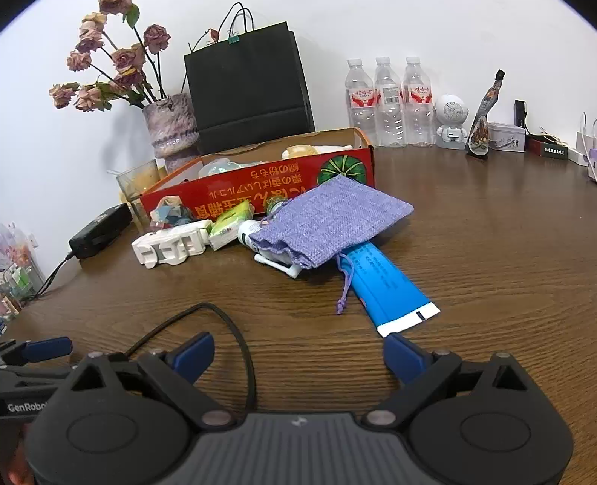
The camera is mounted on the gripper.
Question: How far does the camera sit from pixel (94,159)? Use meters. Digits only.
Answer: 0.781

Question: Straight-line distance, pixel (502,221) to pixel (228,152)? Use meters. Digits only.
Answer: 0.498

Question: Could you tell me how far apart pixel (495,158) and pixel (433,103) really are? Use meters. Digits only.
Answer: 0.202

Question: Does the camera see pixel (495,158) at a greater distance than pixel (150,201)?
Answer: yes

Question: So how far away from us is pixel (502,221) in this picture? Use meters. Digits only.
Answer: 0.253

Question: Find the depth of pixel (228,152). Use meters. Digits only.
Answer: 0.546

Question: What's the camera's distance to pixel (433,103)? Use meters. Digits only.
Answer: 0.558

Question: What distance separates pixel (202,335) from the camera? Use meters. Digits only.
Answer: 0.121

